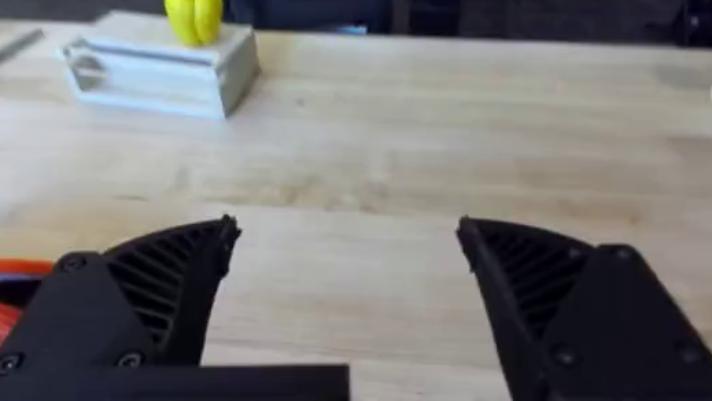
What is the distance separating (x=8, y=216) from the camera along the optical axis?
17.90 inches

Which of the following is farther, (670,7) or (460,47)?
(670,7)

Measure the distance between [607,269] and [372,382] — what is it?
9.97 inches

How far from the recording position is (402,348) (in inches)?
14.74

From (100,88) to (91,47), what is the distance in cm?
4.7

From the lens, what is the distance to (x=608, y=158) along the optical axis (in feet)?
1.686

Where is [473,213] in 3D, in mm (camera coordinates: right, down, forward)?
(107, 12, 461)

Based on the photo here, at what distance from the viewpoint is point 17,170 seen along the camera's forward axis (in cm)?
49.5

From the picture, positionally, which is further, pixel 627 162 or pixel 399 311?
pixel 627 162

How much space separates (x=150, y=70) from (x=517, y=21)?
2365 millimetres

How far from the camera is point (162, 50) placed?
0.545 meters

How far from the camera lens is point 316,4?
151.3 cm

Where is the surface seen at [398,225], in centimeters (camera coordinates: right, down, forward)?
(3.8, 2.2, 45.1)

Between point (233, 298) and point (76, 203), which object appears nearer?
point (233, 298)

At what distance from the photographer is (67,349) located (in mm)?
112

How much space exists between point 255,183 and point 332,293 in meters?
0.145

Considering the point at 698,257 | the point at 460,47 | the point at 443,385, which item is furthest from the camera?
the point at 460,47

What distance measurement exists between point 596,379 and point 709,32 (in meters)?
2.409

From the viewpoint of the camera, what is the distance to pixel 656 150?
1.716 ft

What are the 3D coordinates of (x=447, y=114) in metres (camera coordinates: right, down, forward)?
(0.102, -0.096, 0.559)

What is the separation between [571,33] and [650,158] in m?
2.232

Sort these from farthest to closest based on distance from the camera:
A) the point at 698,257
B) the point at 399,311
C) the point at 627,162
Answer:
the point at 627,162 > the point at 698,257 > the point at 399,311

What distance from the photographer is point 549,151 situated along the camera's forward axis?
52.0 centimetres
